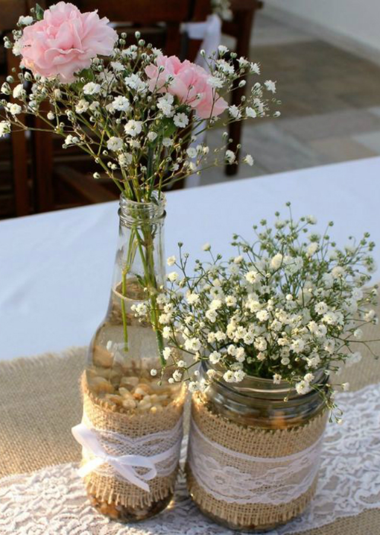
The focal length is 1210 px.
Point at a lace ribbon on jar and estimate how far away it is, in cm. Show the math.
Pixel: (250, 471)
Edges: (189, 464), (313, 480)
Size in the image = √((313 − 189)² + (480 − 464)²) = 125 px
True size ≈ 8.7 cm
Depth = focal length × true size ÷ size in the image = 1210 × 8.7 ÷ 125 = 84.2 cm
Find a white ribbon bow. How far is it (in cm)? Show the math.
Pixel: (119, 460)
Edges: (71, 431), (155, 472)
Size in the image = √((155 − 71)² + (472 − 431)²) = 93 px
True size ≈ 6.5 cm
Depth = focal length × true size ÷ size in the image = 1210 × 6.5 ÷ 93 = 84.6 cm
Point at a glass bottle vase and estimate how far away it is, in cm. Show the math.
Pixel: (133, 366)
Edges: (129, 521), (136, 202)
Size in the image = √((136 − 129)² + (521 − 202)²) = 319 px
True size ≈ 21.8 cm
Depth = focal length × true size ÷ size in the image = 1210 × 21.8 ÷ 319 = 82.7 cm
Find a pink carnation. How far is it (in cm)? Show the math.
Pixel: (186, 85)
Edges: (148, 65), (224, 109)
Size in the image = √((224 − 148)² + (109 − 65)²) = 88 px
True size ≈ 5.4 cm
Depth = focal length × true size ÷ size in the image = 1210 × 5.4 ÷ 88 = 74.2 cm
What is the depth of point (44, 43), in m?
0.72
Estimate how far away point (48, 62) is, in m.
0.72
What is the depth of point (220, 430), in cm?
82.5
